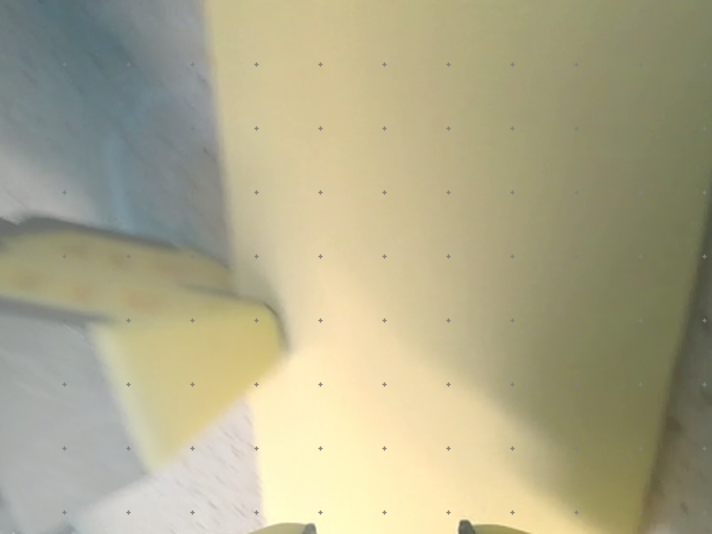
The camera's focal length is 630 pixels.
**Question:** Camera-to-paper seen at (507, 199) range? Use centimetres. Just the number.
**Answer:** 9.3

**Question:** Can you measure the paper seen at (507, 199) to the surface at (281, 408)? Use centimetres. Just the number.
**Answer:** 9.2

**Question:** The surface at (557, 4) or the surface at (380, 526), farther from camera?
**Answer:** surface at (380, 526)

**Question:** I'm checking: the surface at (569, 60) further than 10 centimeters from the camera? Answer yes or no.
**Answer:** No.

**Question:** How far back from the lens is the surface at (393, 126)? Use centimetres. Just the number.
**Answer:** 10.5

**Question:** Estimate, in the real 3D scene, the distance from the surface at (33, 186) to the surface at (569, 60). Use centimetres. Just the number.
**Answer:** 23.0

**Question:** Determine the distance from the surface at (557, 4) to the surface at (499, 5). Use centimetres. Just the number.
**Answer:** 0.9

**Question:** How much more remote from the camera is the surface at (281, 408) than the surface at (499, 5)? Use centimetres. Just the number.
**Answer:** 7.5

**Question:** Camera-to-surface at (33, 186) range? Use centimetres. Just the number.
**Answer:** 25.3

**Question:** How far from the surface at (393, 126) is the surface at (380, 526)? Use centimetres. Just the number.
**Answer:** 9.2

